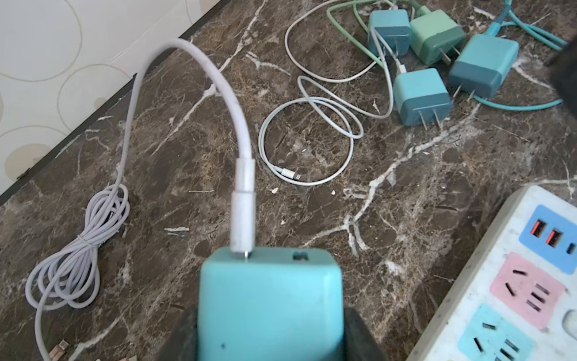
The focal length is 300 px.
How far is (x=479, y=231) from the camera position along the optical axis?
10.29 inches

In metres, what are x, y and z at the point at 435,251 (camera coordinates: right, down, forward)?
(0.121, 0.054, 0.259)

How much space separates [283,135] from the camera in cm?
31.7

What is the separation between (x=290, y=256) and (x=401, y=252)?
7.84 inches

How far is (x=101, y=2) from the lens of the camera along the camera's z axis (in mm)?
330

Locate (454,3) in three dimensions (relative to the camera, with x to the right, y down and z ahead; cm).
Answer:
(19.9, -20.0, 35.5)

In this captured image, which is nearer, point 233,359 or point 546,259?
point 233,359

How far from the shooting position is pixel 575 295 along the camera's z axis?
0.696 feet

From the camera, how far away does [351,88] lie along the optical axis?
32.9 centimetres

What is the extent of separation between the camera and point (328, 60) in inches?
13.68

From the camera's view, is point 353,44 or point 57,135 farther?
point 57,135

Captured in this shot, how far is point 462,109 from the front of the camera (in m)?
0.30

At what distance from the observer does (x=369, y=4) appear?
14.67 inches

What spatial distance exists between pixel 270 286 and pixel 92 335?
273 mm

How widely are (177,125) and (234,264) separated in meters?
0.29

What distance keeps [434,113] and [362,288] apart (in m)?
0.16

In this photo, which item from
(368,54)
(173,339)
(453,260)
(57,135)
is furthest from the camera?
(57,135)

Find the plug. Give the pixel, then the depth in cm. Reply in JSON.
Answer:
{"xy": [269, 293], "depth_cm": 8.1}
